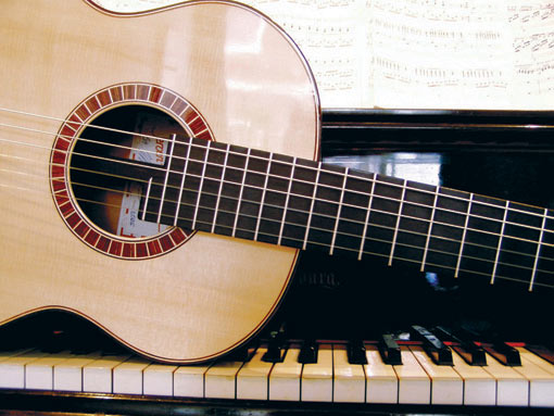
- What is the true 3D distance from the white piano key at pixel column 379, row 378 to the spot at pixel column 489, row 210? Answer in cm. Number only.
= 14.7
- Estimate the distance between the camera and the black piano key at pixel column 464, row 347. Answer in cm. Number only.
= 30.2
- How far away from the viewer does the spot at pixel column 454, row 243 sit? Answer in cm. Number only.
= 28.8
- Let me know whether the fret at pixel column 299, row 203 is farther from the camera than 20 cm. Answer yes or no.
= Yes
- What's the distance from my viewpoint to the spot at pixel column 208, row 48? Answer in cm. Number only.
= 30.7
